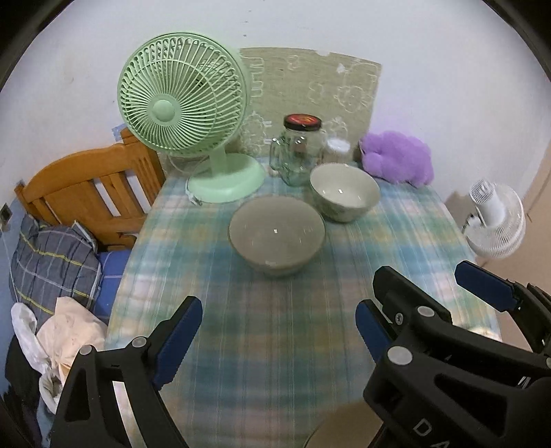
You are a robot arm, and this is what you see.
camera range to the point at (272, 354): 9.1 inches
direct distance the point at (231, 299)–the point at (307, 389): 6.1 inches
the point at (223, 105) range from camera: 8.9 inches
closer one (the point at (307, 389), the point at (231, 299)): the point at (307, 389)
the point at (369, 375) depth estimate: 8.3 inches
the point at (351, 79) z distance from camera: 13.9 inches
